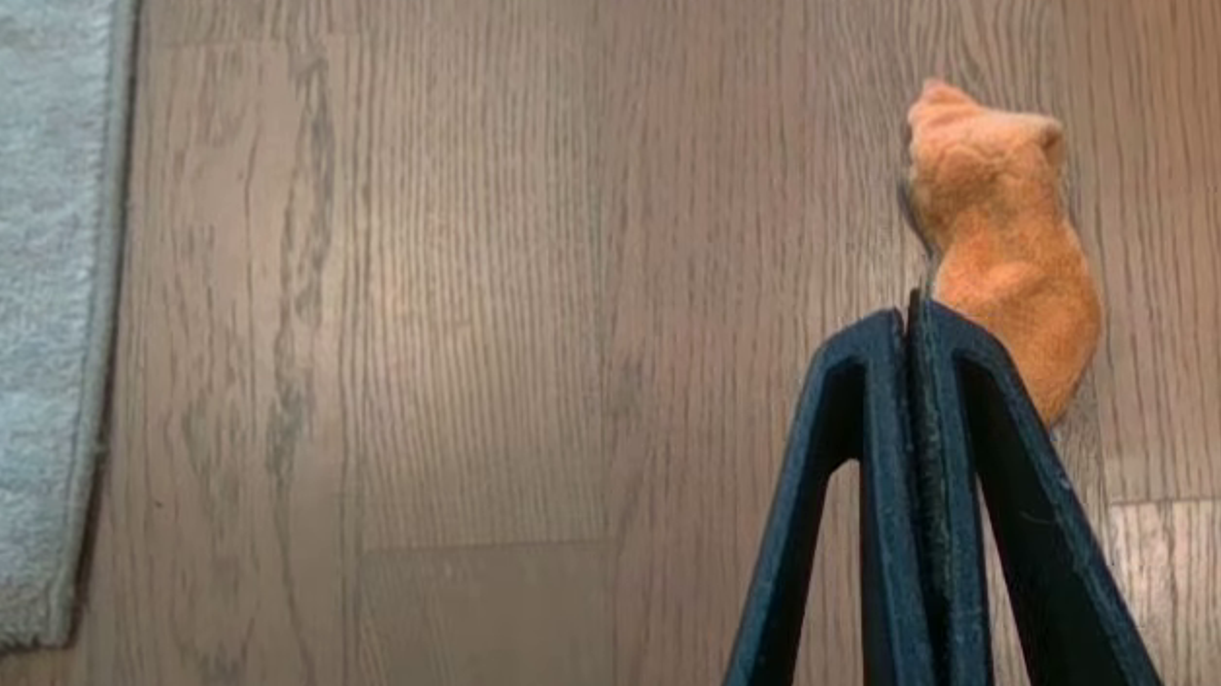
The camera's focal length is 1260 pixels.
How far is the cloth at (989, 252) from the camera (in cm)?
61.2
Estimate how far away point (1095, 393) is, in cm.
64.4
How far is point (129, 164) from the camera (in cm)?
70.0
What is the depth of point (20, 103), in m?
0.70
